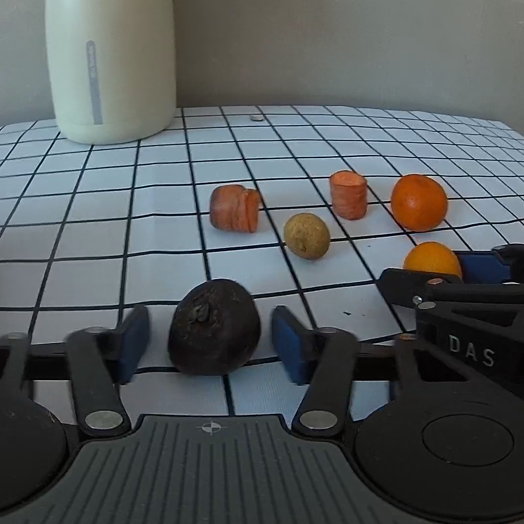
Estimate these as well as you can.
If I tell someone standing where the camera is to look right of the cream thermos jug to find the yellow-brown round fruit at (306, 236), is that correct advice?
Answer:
yes
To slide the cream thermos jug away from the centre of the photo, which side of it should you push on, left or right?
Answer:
right
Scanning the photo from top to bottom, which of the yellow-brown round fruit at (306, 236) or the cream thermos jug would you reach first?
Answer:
the cream thermos jug
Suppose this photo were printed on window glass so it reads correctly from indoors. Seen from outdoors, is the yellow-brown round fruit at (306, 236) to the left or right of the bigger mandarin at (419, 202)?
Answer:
right
